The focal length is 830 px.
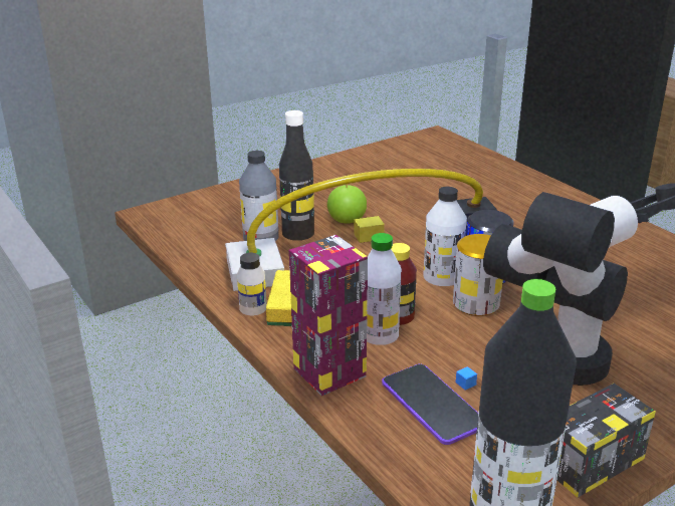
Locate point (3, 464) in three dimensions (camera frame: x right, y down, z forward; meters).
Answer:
(-0.352, 0.223, 0.875)

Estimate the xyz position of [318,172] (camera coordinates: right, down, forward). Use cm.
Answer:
(-4.0, -17.2, 176.1)

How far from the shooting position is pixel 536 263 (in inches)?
41.63

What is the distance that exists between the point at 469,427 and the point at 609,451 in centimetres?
17.6

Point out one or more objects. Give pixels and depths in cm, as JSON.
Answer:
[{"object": "block", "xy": [368, 228], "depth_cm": 147.9}, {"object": "bottle", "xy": [443, 238], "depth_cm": 131.6}, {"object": "cube", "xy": [466, 377], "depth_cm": 111.9}]

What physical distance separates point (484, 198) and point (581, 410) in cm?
55.6

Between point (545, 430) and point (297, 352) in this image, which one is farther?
point (297, 352)

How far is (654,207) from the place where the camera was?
4.100 feet

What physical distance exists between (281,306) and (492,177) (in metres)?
0.676

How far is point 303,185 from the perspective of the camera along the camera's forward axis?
1448 millimetres

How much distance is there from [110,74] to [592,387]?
5.323ft

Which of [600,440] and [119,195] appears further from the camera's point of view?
[119,195]

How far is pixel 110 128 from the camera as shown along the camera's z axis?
2315mm

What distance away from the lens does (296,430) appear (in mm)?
2087

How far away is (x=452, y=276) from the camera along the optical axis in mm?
1353

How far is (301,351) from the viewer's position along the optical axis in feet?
3.713

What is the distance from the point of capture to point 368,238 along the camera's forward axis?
1489 millimetres

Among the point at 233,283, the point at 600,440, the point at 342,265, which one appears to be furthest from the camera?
the point at 233,283
